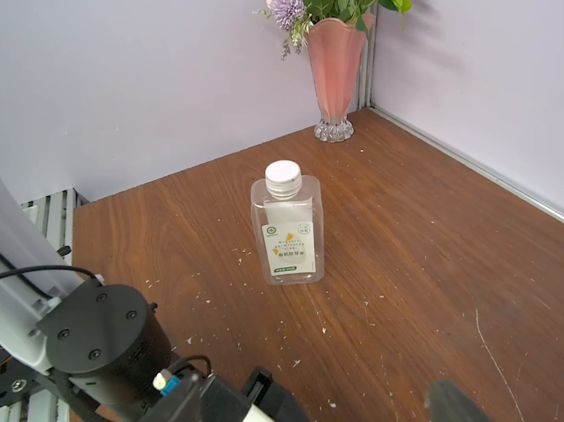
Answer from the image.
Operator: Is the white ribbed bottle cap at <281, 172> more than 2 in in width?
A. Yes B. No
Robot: B. No
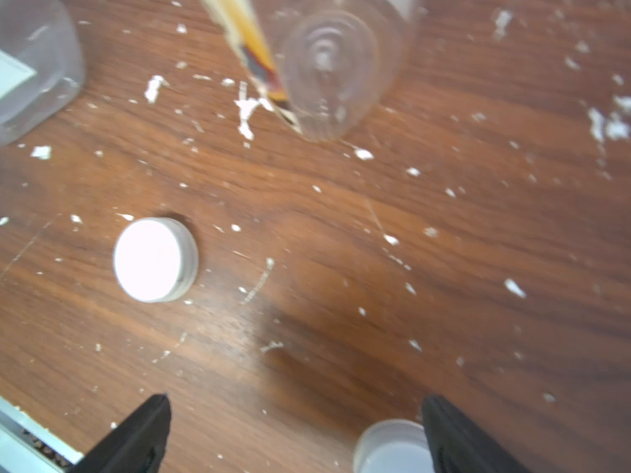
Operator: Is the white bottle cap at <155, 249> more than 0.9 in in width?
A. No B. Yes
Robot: B. Yes
